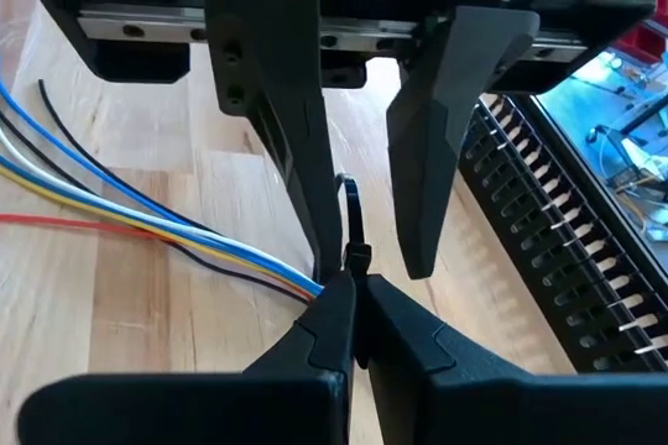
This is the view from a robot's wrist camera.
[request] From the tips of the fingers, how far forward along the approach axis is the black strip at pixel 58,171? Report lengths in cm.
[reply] 9 centimetres from the fingertips.
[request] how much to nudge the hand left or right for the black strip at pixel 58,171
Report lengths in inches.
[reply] I'd say 5 inches left.
